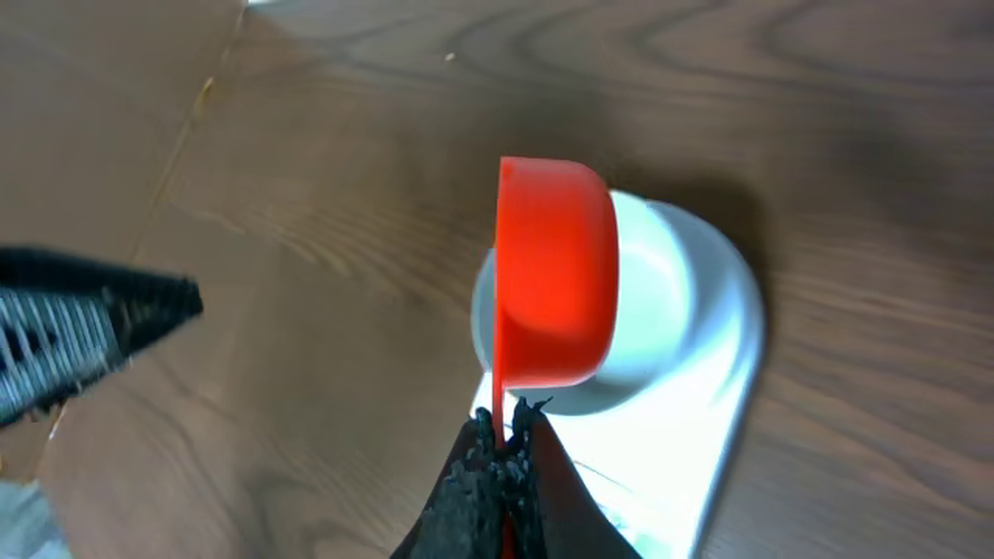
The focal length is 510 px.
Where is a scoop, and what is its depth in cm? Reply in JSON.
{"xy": [556, 225], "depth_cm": 9.3}
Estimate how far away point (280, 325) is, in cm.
52.1
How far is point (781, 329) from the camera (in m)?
0.274
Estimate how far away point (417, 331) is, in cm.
41.7
